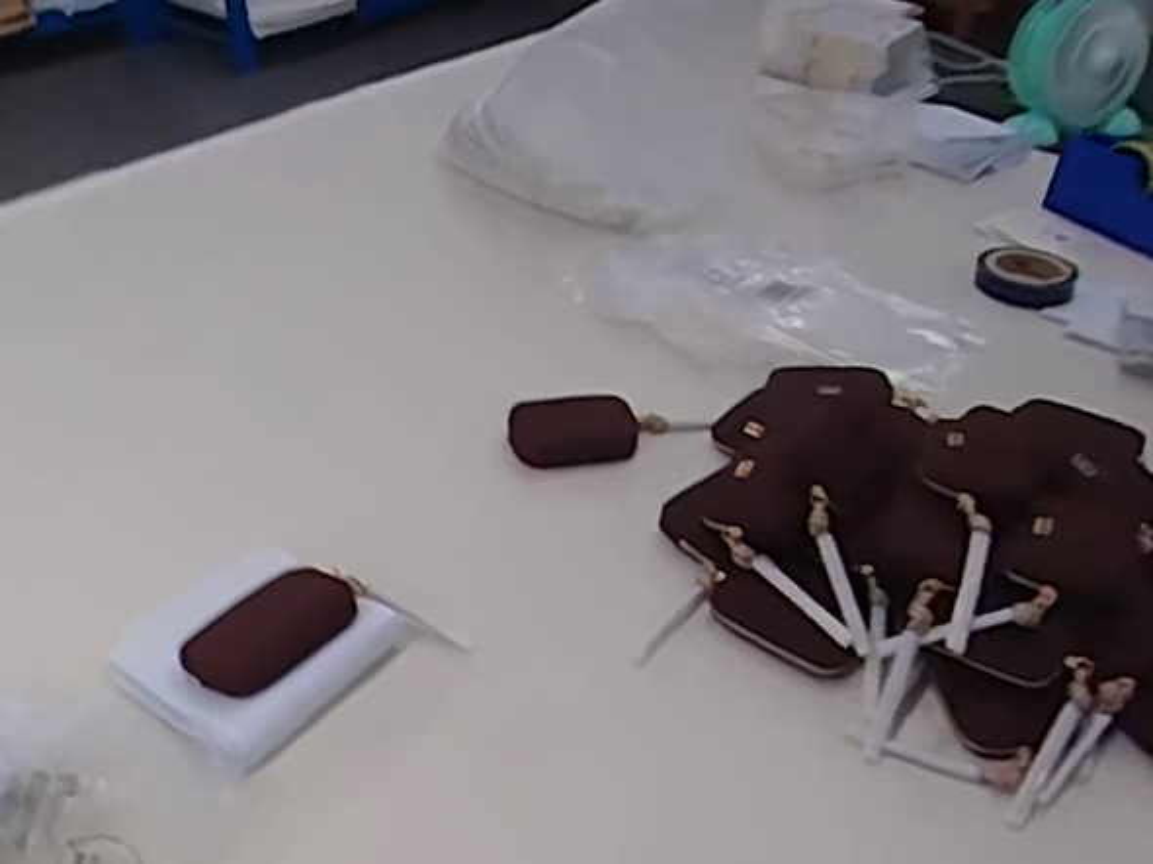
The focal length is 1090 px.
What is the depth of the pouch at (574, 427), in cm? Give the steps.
Endpoints: (507, 436), (640, 424)
Real size ≈ 12.4 cm
Size in the image = √((640 − 507)² + (436 − 424)²) = 134 px
Depth = focal length × real size ÷ size in the image = 1090 × 12.4 ÷ 134 = 100.9 cm
